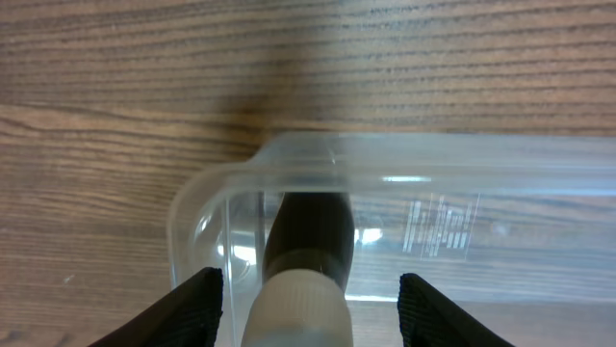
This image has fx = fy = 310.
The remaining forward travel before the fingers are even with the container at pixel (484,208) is 91 mm.
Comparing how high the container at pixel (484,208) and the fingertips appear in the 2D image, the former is higher.
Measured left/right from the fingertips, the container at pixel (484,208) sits 108 mm right.
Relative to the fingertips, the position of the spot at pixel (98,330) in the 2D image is lower.
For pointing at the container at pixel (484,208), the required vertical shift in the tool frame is down.
